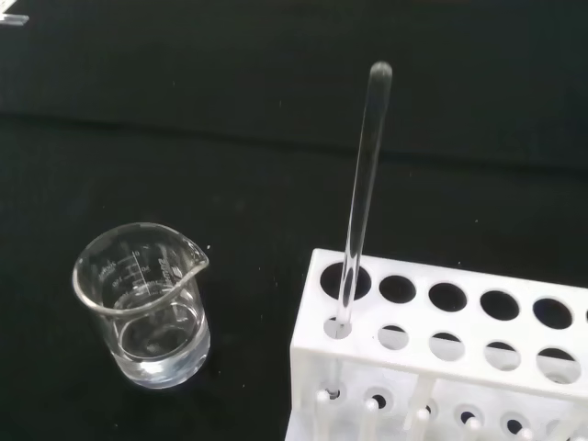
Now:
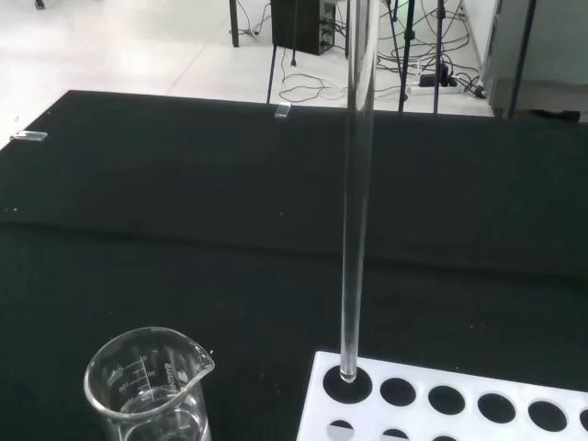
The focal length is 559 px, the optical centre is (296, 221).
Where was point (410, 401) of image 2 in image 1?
[409, 298]
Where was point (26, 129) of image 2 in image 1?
[5, 11]
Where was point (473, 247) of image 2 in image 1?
[483, 140]
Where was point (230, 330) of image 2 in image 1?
[227, 226]
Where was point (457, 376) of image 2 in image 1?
[460, 272]
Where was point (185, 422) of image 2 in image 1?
[182, 315]
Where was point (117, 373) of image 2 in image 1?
[108, 269]
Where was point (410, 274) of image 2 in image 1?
[415, 168]
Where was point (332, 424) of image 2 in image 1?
[329, 320]
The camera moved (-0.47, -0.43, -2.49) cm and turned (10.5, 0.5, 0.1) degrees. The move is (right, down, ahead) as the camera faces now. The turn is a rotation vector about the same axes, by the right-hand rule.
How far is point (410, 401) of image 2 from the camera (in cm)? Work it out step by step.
In image 1: (409, 298)
Lens distortion: small
With the camera's turn undone = (409, 298) rotated by (-10.5, -0.5, -0.1) degrees = (409, 406)
Parallax in y = 406 - 401 = 5 px, too small to triangulate
Estimated depth: about 33.9 cm
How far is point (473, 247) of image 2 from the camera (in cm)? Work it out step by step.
In image 1: (483, 140)
Lens distortion: small
With the camera's turn undone = (483, 140) rotated by (-10.5, -0.5, -0.1) degrees = (476, 243)
Parallax in y = 243 - 247 = -4 px, too small to triangulate
Estimated depth: about 58.1 cm
